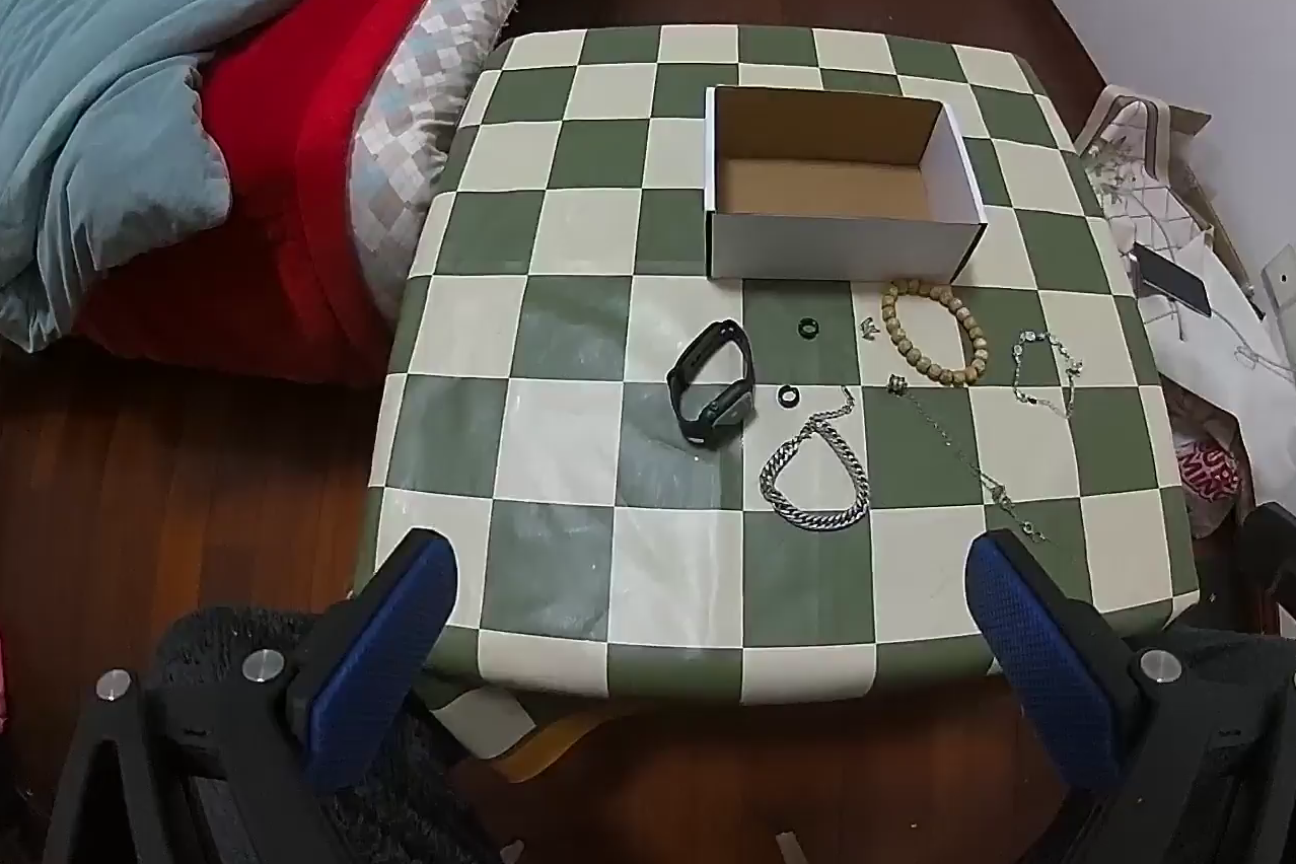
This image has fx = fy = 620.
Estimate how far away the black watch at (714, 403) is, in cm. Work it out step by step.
Real size ~ 6.9 cm
Opposite edges: (702, 331), (722, 442)
Apparent size = sqrt((722 - 702)**2 + (442 - 331)**2) = 113 px
Distance from the camera = focal length * real size / apparent size = 620 * 6.9 / 113 = 37.9 cm
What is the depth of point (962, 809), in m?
0.59
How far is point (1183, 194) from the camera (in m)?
0.82
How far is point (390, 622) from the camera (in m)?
0.08
